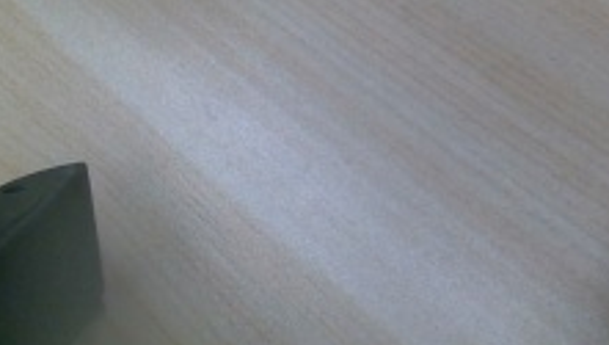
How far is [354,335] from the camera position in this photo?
0.095m

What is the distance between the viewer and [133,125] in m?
0.112

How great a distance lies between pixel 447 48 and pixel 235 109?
1.70 inches

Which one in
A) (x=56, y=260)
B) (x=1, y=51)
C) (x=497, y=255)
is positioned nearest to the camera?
(x=56, y=260)

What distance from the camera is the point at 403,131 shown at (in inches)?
4.29

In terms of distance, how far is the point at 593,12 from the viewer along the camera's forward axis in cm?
11.8

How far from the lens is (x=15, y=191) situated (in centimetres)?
7.6

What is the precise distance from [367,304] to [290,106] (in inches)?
1.54

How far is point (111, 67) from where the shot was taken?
0.386 feet

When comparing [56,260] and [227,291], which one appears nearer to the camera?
[56,260]

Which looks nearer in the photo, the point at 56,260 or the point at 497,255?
the point at 56,260

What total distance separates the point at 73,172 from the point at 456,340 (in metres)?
0.062

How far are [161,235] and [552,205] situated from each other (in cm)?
6.7

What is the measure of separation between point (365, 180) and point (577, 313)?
0.041m

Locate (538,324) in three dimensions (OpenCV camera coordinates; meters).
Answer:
(0.037, 0.024, 0.094)

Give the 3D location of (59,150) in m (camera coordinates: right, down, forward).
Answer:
(-0.044, -0.004, 0.111)

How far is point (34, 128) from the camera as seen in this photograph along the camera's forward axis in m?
0.113

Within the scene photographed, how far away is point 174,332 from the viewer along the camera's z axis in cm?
9.6

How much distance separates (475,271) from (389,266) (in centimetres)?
1.4

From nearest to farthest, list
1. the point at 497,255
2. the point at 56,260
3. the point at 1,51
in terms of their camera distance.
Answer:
1. the point at 56,260
2. the point at 497,255
3. the point at 1,51

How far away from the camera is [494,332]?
9.4 cm

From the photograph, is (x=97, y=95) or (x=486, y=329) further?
(x=97, y=95)

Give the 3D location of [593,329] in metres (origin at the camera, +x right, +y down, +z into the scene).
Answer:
(0.046, 0.025, 0.093)
